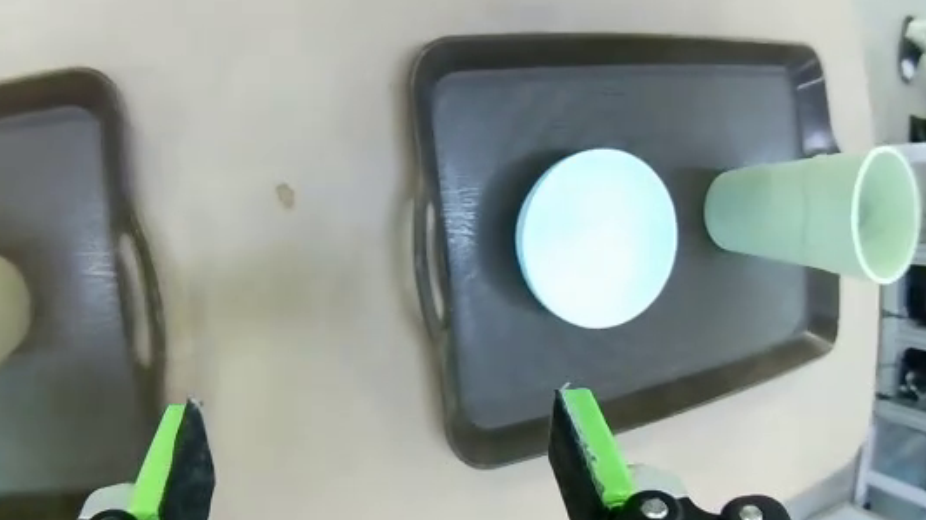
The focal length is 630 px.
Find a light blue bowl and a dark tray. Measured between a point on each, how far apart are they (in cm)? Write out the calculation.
Light blue bowl: at (597, 218), depth: about 38.8 cm
Dark tray: at (503, 105), depth: about 42.6 cm
Difference in the image plane: about 9.6 cm
Depth difference = 42.6 - 38.8 = 3.8 cm
Distance = sqrt(difference in the image plane^2 + depth difference^2) = sqrt(9.6^2 + 3.8^2) = 10.3 cm
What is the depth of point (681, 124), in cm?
47.0
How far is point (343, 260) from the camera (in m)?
0.402
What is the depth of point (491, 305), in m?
0.429
